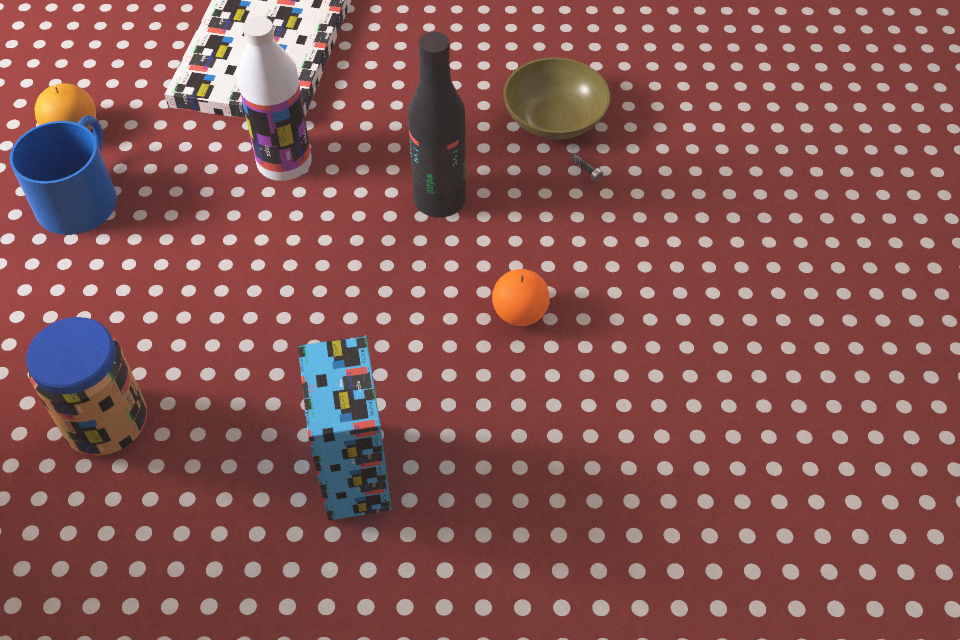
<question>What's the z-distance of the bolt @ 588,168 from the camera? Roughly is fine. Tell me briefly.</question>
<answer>Estimated at 133 cm.</answer>
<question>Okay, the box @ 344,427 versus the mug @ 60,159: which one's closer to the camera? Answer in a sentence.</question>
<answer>Pretty sure it's the box.</answer>
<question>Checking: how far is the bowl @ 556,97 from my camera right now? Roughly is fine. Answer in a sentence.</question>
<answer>That's 140 cm.</answer>
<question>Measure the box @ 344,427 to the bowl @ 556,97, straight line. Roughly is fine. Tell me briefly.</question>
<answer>61 cm or so.</answer>
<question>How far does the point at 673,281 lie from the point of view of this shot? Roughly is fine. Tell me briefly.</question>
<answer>Maybe 125 cm.</answer>
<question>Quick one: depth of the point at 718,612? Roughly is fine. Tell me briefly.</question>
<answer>Close to 103 cm.</answer>
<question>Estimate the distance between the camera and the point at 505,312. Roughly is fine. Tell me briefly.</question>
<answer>About 118 cm from the camera.</answer>
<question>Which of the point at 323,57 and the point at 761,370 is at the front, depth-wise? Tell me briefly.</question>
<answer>Closer: the point at 761,370</answer>
